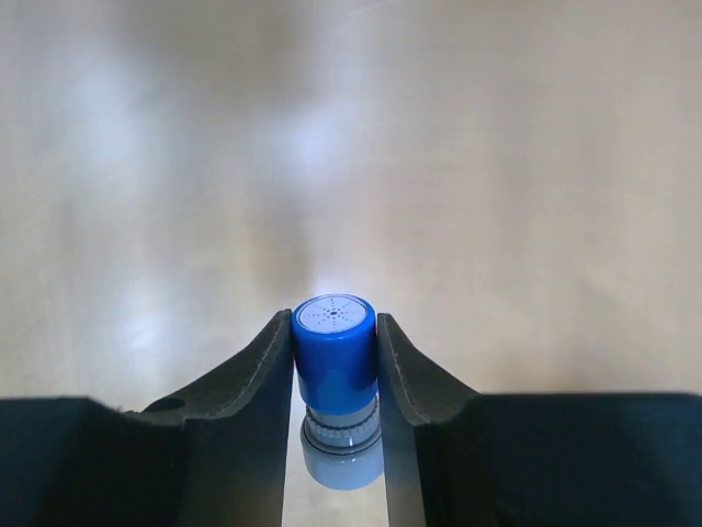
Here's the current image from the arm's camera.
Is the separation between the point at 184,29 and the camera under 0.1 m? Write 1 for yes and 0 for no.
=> 0
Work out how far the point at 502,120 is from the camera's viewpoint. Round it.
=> 28 cm.
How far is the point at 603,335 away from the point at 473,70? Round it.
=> 22 cm.
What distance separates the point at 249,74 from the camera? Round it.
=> 25 cm.
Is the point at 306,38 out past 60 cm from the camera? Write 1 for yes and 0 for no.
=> 0
